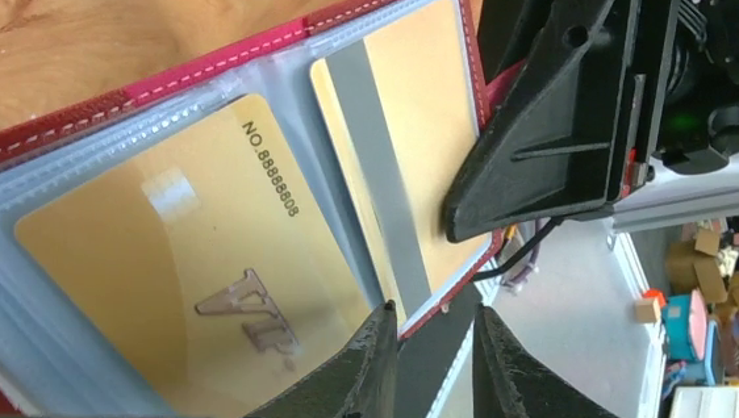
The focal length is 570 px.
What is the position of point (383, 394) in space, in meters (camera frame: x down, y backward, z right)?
(0.035, -0.104, 0.003)

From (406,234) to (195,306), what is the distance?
0.065m

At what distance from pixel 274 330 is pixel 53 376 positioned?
49 millimetres

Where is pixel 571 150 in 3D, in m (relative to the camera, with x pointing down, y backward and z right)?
(-0.021, -0.202, 0.074)

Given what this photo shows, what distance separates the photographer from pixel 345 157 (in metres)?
0.153

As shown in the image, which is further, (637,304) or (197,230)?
(637,304)

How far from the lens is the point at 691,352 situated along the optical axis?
3.303 m

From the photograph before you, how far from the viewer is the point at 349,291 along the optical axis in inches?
6.40

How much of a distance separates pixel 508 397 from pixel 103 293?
8.9cm

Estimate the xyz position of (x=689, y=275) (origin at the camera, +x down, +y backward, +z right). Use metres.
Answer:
(0.463, -3.739, 2.259)

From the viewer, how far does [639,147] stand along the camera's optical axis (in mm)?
214

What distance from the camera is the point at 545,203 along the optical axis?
0.680ft

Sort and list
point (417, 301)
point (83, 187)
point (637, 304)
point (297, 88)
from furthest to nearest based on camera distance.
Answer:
point (637, 304) → point (417, 301) → point (297, 88) → point (83, 187)

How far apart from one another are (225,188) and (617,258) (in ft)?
2.520

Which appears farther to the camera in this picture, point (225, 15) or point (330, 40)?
point (225, 15)

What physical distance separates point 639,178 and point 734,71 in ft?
0.268

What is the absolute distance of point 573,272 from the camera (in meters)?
0.663

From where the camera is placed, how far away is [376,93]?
155 millimetres

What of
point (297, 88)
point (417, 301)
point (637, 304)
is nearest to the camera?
point (297, 88)

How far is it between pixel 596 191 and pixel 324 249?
11.6cm

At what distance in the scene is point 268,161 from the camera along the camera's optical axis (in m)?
0.141

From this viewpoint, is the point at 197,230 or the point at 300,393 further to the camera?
the point at 197,230

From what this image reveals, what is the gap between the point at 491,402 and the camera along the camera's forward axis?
0.292 ft
